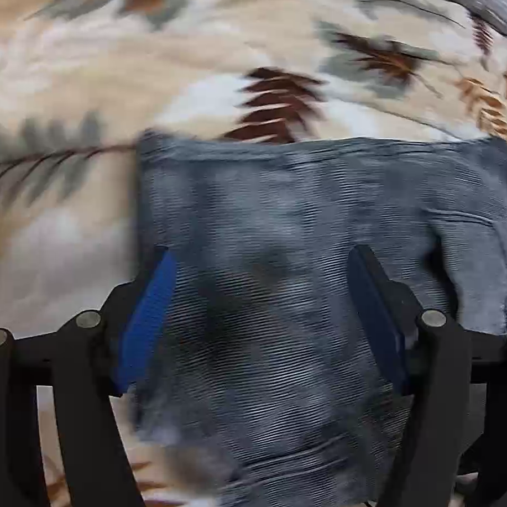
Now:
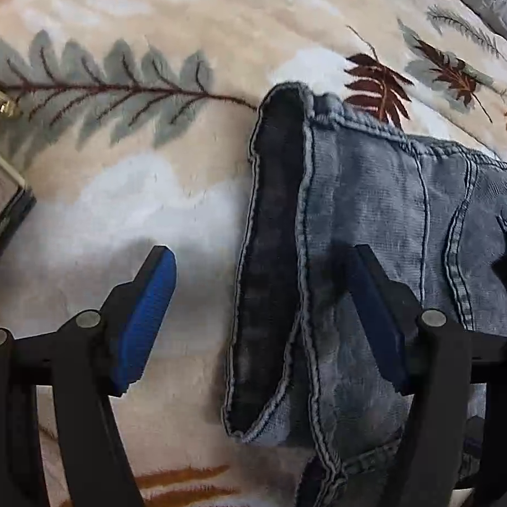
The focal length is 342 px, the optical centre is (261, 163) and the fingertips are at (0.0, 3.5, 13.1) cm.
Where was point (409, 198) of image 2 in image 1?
[280, 214]
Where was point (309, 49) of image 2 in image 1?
[201, 80]
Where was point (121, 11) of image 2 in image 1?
[28, 89]
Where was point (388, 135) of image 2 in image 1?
[250, 156]
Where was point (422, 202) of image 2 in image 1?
[300, 214]
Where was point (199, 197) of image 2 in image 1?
[98, 238]
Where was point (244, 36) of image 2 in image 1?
[133, 85]
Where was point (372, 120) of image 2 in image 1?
[232, 145]
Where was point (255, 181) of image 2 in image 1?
[137, 219]
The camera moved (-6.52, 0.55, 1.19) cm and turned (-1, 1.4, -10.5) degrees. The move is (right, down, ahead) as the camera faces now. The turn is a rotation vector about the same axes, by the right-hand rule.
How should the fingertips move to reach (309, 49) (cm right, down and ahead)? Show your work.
Match in image 1: (201, 80)
Lens distortion: small
Corrected for the turn = (201, 80) rotated by (1, -1.4, 10.5) degrees = (209, 63)
Disparity in x = 209 − 309 = -100 px
Pixels from centre = 209 − 261 = -52 px
Depth = (focal length × move right − pixels from centre × move ahead) ÷ disparity = (342 × (-6.52) − (-52) × 1.19) ÷ (-100) = (-2229.84 − (-61.88)) ÷ (-100) = -2167.96 ÷ (-100) = 21.7 cm
Right of the camera ≈ 3.2 cm
Down from the camera ≈ -7.5 cm
From the fingertips = (right, down, depth) − fingertips = (3.2, -7.5, 21.7) − (0.0, 3.5, 13.1) = (3.2, -11.0, 8.6) cm
Would the fingertips close on that exact spot? no
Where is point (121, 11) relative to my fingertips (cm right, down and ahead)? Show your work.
Match in image 1: (28, 89)
Lens distortion: too large to triangulate
Depth ≈ 16.0 cm
Right of the camera ≈ -7.5 cm
Down from the camera ≈ -8.2 cm
From the fingertips = (right, down, depth) − fingertips = (-7.5, -8.2, 16.0) − (0.0, 3.5, 13.1) = (-7.5, -11.7, 2.9) cm
Would the fingertips close on that exact spot? no
